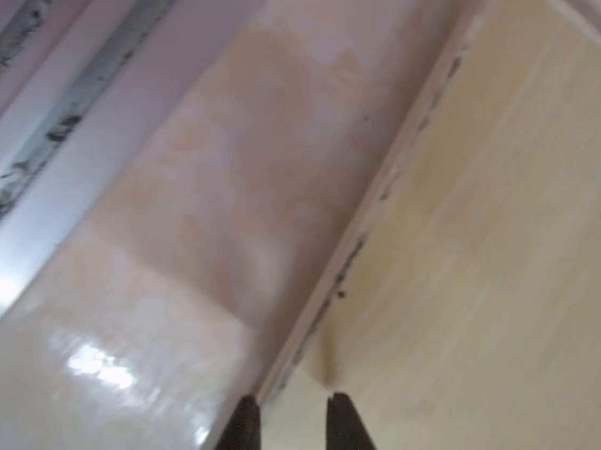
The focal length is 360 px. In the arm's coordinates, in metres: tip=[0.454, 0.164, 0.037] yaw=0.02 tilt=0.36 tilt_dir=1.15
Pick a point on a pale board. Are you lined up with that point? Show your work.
Pale board: at (557, 334)
Spot straight below the gripper: (285, 391)
Offset right in the picture ≈ 0.086 m
Offset up in the picture ≈ 0.011 m
Picture right, in the arm's axes = (cos(yaw), sin(yaw)) = (cos(0.02), sin(0.02)) = (1.000, 0.020)
Picture up, in the arm's axes = (-sin(yaw), cos(yaw)) = (-0.020, 1.000)
Move = offset right × picture right + offset up × picture up = 0.086 × (1.000, 0.020) + 0.011 × (-0.020, 1.000) = (0.086, 0.013) m
New position = tip + move = (0.454, 0.164) + (0.086, 0.013) = (0.540, 0.177) m
Length of the move = √(0.086² + 0.013²) = 0.087 m
Lined up (within 0.02 m)? 0.087 ≥ 0.02, so no
